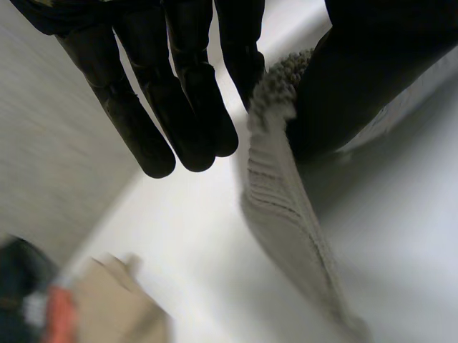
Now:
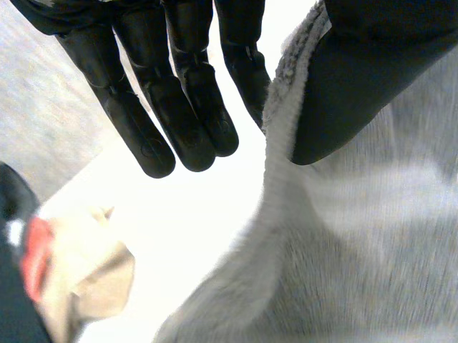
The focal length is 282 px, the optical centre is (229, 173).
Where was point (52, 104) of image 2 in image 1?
[56, 165]
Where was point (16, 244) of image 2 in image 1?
[36, 322]
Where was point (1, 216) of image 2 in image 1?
[18, 293]
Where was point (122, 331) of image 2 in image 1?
out of view
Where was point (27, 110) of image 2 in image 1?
[33, 176]
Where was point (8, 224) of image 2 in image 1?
[26, 300]
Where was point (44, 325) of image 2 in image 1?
out of view
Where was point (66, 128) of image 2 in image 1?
[74, 185]
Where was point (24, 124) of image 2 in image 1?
[32, 190]
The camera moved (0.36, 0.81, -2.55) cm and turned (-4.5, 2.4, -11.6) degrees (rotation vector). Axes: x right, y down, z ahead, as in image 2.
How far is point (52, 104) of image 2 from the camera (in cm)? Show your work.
Same point in image 1: (56, 165)
Lens distortion: small
With the camera's turn undone = (56, 165) rotated by (4.5, -2.4, 11.6) degrees = (45, 105)
Disparity in x = 45 - 52 = -7 px, too small to triangulate
Depth by eye ≈ 55.6 cm
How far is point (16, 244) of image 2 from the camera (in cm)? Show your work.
Same point in image 1: (36, 322)
Lens distortion: small
With the camera's turn undone = (36, 322) rotated by (4.5, -2.4, 11.6) degrees = (1, 257)
Disparity in x = 1 - 16 = -15 px
Pixels from centre = 1 - 229 = -228 px
Depth = (focal length × move right - pixels from centre × move ahead) / disparity = (282 × 0.36 - (-228) × (-2.55)) / (-15) = (101.52 - 581.4) / (-15) = -479.88 / (-15) = 32.0 cm
